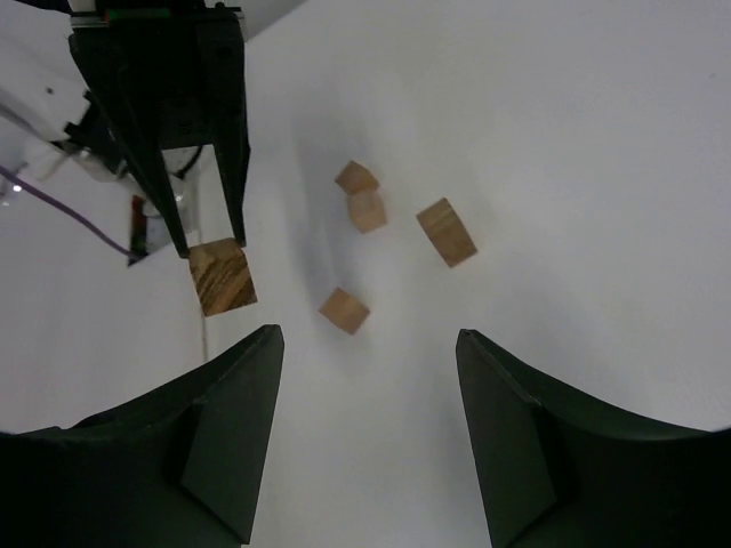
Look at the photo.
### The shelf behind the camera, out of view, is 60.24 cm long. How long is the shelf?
60.24 cm

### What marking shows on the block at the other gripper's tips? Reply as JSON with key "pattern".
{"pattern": "wood grain stripes"}

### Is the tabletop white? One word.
Yes

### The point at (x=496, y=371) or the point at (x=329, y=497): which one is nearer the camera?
the point at (x=496, y=371)

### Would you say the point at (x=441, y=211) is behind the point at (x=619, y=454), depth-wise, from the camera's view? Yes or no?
yes

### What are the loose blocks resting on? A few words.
A white surface

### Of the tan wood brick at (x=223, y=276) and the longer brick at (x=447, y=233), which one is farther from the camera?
the longer brick

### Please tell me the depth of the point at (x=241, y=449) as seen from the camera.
10.9 centimeters

